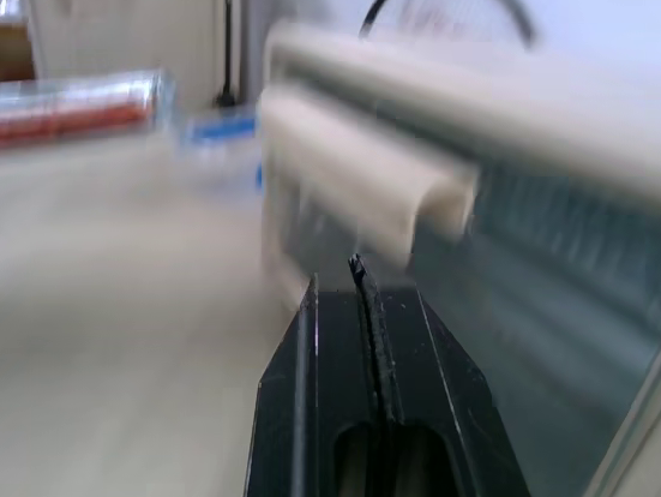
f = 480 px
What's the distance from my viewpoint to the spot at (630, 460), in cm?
14.4 centimetres.
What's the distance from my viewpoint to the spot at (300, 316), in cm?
7.5 centimetres.
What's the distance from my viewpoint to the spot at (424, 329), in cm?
7.0 centimetres.
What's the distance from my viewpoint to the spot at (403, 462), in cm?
6.1 centimetres.
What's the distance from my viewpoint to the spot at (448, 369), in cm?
6.4 centimetres.
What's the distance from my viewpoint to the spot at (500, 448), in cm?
5.7 centimetres.
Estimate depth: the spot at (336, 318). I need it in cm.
7.1 centimetres.
